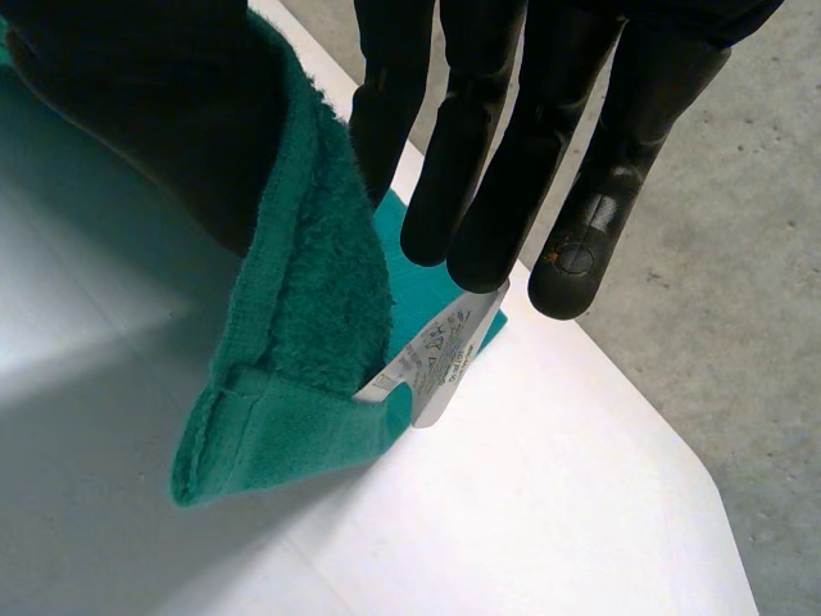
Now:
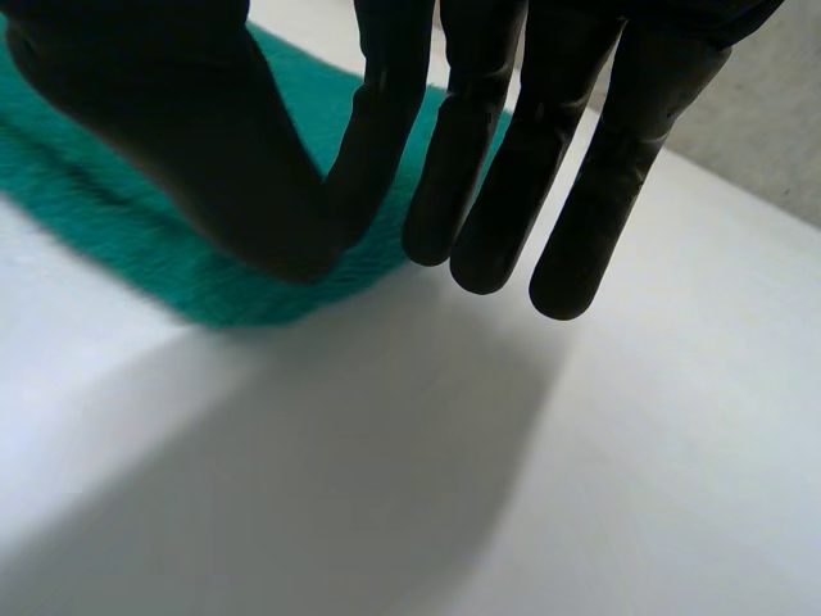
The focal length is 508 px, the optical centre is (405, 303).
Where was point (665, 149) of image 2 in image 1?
hidden
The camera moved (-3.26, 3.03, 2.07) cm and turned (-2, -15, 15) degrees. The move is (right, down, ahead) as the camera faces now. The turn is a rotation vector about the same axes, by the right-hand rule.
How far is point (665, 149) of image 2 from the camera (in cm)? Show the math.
In image 1: hidden, so can't triangulate
Depth ≈ 58.2 cm
